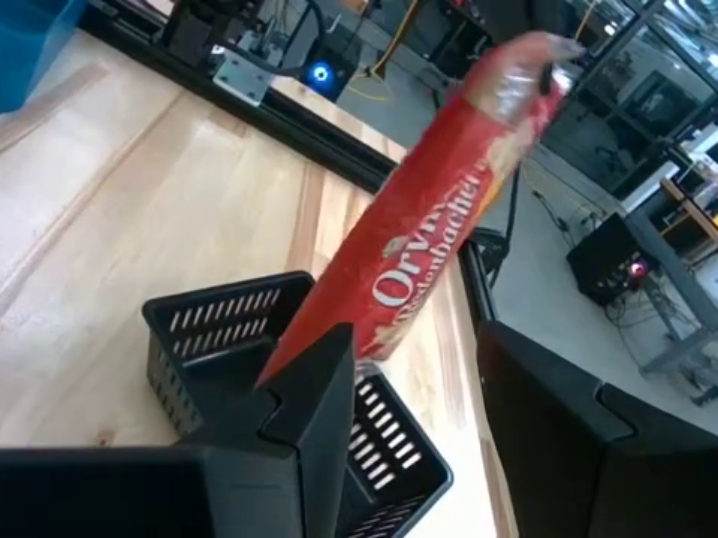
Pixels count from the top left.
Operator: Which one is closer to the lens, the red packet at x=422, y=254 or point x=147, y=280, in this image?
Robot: the red packet at x=422, y=254
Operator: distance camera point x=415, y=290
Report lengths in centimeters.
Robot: about 15.1 cm
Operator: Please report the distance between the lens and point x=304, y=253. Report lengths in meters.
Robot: about 0.422 m
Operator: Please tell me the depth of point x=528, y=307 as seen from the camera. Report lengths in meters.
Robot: about 2.692 m
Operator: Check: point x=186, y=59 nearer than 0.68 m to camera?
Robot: yes
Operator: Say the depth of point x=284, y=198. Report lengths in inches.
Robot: about 18.2 in
